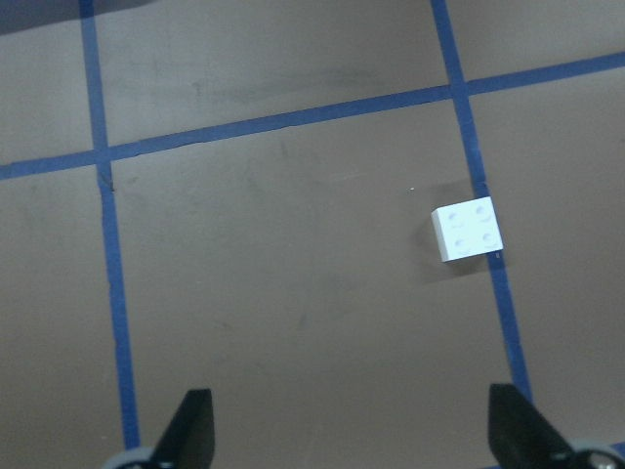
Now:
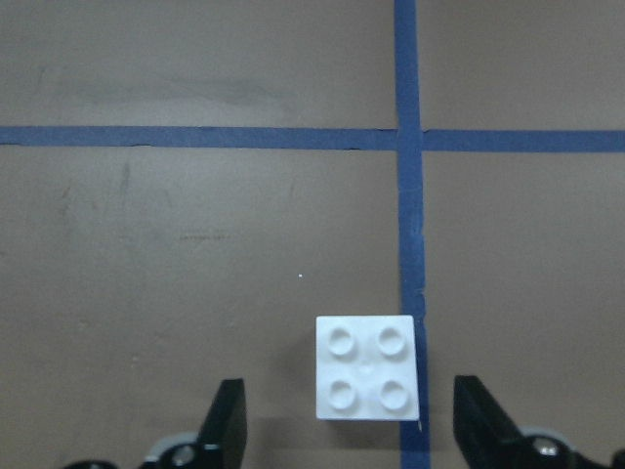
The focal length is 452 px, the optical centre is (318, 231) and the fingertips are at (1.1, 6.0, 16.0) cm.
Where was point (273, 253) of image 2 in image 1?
[392, 179]
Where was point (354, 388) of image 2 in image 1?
[467, 240]
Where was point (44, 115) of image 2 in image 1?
[212, 118]
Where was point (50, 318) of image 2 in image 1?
[266, 245]
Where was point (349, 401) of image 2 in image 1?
[467, 247]
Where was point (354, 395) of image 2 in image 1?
[468, 244]
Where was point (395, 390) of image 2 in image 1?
[489, 236]
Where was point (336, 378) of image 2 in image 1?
[456, 238]
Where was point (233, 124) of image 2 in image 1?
[344, 100]
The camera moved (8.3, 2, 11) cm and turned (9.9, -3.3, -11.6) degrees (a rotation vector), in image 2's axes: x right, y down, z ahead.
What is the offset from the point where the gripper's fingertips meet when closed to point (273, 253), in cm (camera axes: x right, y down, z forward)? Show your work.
Same point in image 1: (392, 179)
Lens distortion: small
With the camera's turn undone = (392, 179) rotated by (-9.9, 3.3, 11.6) degrees = (420, 275)
Disparity in x = 420 - 273 = 147 px
Pixels from centre = 420 - 318 = 102 px
Depth = (focal length × move right - pixels from centre × move ahead) / disparity = (452 × 8.3 - 102 × 11) / 147 = (3751.6 - 1122) / 147 = 2629.6 / 147 = 17.9 cm
Right of the camera = (x - centre x) × depth / focal length = (273 - 318) × 17.9 / 452 = -1.8 cm
Down from the camera = (y - centre y) × depth / focal length = (253 - 231) × 17.9 / 452 = 0.9 cm
From the fingertips = (right, down, depth) - fingertips = (-1.8, 0.9, 17.9) - (1.1, 6.0, 16.0) = (-2.9, -5.1, 1.9) cm
Would the fingertips close on that exact spot? no
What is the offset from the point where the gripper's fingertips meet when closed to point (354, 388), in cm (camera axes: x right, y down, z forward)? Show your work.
Same point in image 1: (467, 240)
Lens distortion: small
With the camera's turn undone = (467, 240) rotated by (-9.9, 3.3, 11.6) degrees = (487, 354)
Disparity in x = 487 - 354 = 133 px
Pixels from centre = 487 - 318 = 169 px
Depth = (focal length × move right - pixels from centre × move ahead) / disparity = (452 × 8.3 - 169 × 11) / 133 = (3751.6 - 1859) / 133 = 1892.6 / 133 = 14.2 cm
Right of the camera = (x - centre x) × depth / focal length = (354 - 318) × 14.2 / 452 = 1.1 cm
Down from the camera = (y - centre y) × depth / focal length = (388 - 231) × 14.2 / 452 = 4.9 cm
From the fingertips = (right, down, depth) - fingertips = (1.1, 4.9, 14.2) - (1.1, 6.0, 16.0) = (0.0, -1.1, -1.8) cm
Would the fingertips close on that exact spot? maybe
